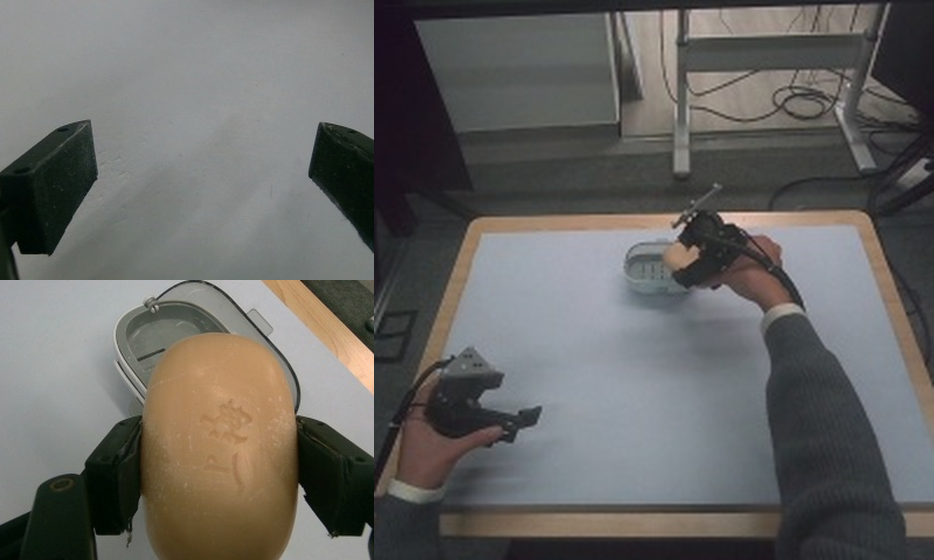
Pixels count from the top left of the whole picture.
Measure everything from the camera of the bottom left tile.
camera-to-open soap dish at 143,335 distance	17.9 cm.
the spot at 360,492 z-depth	6.7 cm.
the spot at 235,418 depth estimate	7.8 cm.
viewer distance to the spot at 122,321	16.5 cm.
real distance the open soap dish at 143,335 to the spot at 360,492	15.7 cm.
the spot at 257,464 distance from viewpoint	7.6 cm.
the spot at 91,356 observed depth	20.9 cm.
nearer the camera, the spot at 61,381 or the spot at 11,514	The spot at 11,514.
